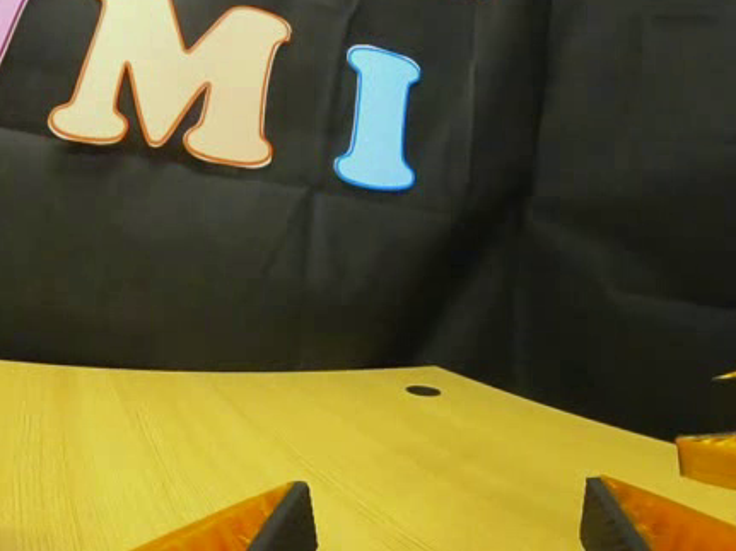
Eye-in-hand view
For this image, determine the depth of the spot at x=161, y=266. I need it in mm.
689 mm

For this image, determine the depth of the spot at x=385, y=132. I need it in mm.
881 mm

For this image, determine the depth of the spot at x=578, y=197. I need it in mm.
1015 mm

